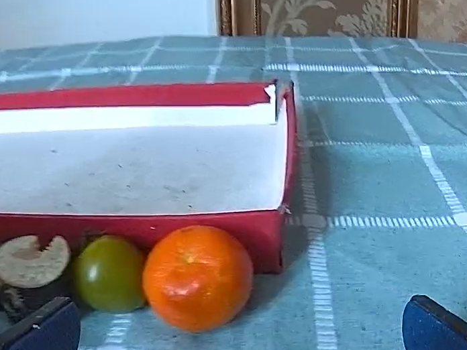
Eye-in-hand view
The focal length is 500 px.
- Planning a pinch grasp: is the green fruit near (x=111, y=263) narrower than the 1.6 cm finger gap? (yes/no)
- No
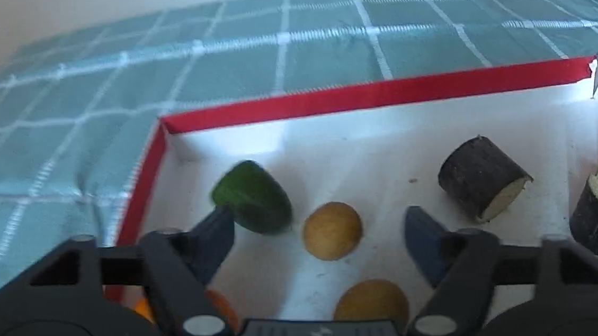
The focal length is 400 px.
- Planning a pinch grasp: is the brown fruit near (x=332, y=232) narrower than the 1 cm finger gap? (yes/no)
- No
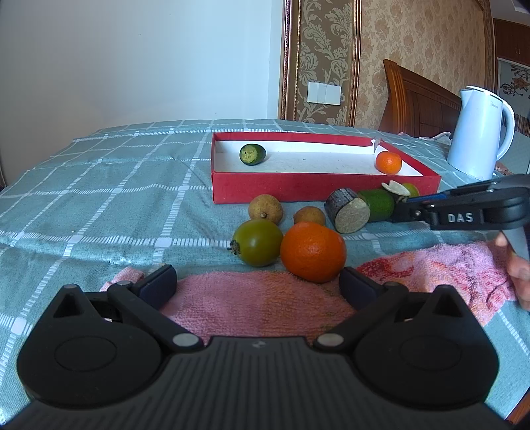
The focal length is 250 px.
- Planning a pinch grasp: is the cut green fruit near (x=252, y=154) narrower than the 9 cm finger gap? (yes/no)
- Yes
